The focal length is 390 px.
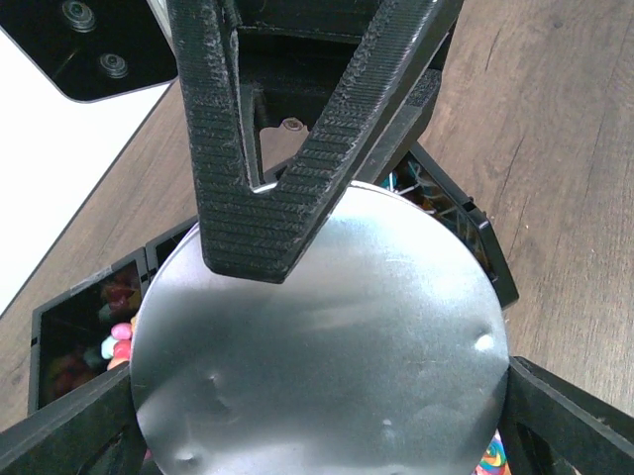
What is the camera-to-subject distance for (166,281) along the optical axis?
0.078 metres

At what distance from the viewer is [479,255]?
0.880 ft

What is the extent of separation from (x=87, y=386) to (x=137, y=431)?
16 millimetres

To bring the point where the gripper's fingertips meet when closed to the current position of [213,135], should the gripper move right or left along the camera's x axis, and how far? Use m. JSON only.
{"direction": "left", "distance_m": 0.021}

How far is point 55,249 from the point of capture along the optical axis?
505 mm

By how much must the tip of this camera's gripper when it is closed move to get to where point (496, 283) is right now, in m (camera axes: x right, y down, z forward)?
(0.117, -0.006, 0.164)

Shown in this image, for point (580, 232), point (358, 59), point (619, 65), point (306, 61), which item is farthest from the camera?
point (619, 65)

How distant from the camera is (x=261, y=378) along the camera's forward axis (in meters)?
0.079

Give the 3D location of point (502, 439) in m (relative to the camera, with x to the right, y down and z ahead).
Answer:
(0.042, 0.046, 0.089)

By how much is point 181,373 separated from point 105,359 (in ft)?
1.218

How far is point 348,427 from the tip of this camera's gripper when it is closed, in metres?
0.016

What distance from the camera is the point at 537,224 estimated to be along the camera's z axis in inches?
12.52

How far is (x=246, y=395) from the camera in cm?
8.0

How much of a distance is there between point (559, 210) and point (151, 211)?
0.439 metres

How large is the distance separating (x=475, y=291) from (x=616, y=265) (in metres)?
0.278

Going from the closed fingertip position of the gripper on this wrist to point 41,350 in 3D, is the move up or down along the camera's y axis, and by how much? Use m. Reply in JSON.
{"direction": "down", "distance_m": 0.058}

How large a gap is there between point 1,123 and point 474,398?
0.584m

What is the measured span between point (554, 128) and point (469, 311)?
35.3cm

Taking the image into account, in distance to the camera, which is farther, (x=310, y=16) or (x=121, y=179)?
(x=121, y=179)

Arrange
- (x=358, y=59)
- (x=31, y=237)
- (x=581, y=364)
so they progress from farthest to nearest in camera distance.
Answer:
(x=31, y=237) > (x=581, y=364) > (x=358, y=59)

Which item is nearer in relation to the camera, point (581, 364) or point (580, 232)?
point (581, 364)

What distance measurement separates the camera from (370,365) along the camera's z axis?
79 millimetres

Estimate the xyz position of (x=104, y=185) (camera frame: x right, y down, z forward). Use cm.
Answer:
(-30.3, -7.8, 53.8)

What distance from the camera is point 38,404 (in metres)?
0.297

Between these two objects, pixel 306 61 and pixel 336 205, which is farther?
pixel 306 61

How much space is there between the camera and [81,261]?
47.7 cm

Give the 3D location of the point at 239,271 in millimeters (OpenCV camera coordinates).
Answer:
(-15, 5, 69)
